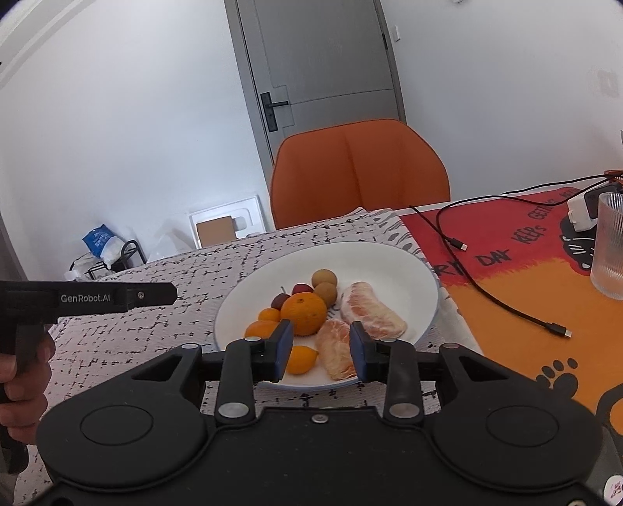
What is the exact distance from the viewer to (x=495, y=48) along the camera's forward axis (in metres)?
0.584

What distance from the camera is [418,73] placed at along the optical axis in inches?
46.14

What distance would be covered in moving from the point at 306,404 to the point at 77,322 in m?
0.457

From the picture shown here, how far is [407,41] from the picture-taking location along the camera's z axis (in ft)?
3.705

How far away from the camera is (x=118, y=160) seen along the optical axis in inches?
59.12

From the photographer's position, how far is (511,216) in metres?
0.410

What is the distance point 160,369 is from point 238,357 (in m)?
0.025

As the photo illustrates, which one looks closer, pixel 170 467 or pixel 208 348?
pixel 170 467

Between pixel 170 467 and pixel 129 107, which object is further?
pixel 129 107

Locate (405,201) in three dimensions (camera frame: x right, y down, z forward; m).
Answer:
(0.234, -0.152, 0.764)

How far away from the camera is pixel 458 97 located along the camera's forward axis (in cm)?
92.0

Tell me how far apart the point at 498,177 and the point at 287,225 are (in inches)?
29.17

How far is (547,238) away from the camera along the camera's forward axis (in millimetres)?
329

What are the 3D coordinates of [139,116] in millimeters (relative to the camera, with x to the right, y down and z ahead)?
(-1130, -876, 1400)

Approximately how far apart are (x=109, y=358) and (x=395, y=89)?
69.85 inches

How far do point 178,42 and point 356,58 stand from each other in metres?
1.078

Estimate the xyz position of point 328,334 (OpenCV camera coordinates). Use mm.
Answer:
(7, 64, 235)

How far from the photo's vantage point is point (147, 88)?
1.326m

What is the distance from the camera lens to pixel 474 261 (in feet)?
1.062

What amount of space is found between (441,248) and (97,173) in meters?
2.129

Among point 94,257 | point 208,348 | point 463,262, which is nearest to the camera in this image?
point 208,348

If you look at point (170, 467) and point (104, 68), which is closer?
point (170, 467)

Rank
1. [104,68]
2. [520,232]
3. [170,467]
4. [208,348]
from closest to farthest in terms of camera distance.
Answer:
1. [170,467]
2. [208,348]
3. [520,232]
4. [104,68]
